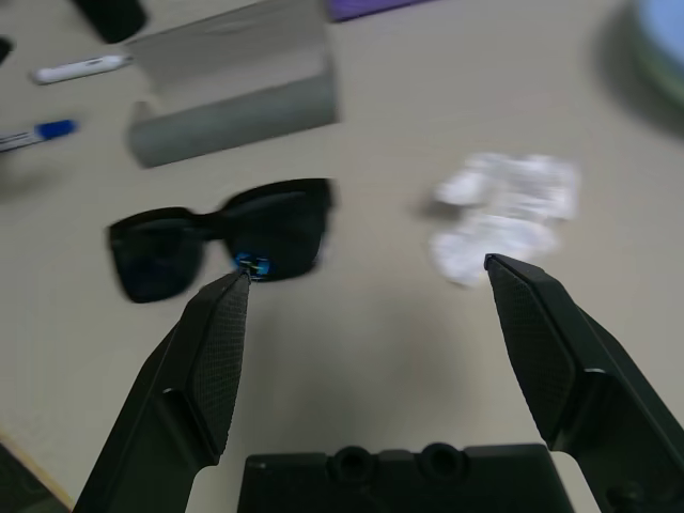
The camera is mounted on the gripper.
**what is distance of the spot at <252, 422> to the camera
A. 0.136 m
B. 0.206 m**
B

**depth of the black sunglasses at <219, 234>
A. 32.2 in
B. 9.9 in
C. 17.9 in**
B

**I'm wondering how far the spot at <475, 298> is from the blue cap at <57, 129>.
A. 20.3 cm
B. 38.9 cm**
B

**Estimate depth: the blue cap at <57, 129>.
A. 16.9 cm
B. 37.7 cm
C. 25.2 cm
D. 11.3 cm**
B

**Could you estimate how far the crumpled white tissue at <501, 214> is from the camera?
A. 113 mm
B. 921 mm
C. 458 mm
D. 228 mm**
D

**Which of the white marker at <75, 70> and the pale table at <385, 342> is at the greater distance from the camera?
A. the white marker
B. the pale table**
A

